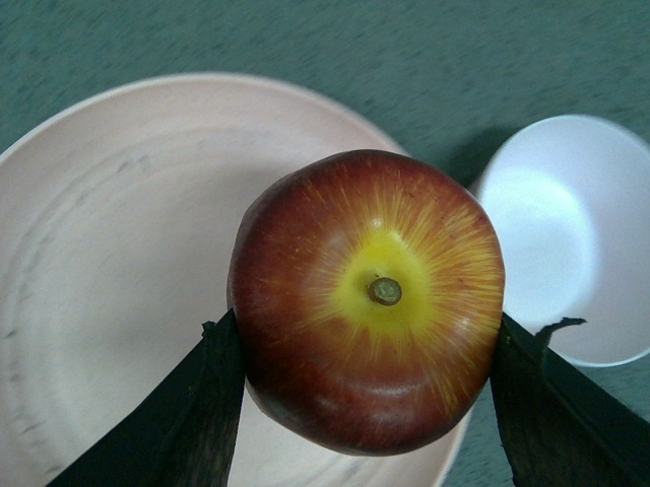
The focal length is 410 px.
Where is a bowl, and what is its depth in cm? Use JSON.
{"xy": [563, 193], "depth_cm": 23.8}
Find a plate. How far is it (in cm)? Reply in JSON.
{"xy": [127, 193], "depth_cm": 18.3}
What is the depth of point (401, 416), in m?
0.09
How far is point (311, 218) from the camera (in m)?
0.09
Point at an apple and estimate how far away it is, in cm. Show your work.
Position in the image: (367, 273)
Edges: (332, 449), (394, 154)
Size in pixels = sqrt((394 - 332)^2 + (449 - 154)^2) = 301 px
Actual size ≈ 7.0 cm
Depth = focal length * actual size / size in pixels = 410 * 7.0 / 301 = 9.5 cm
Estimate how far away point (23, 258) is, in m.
0.17
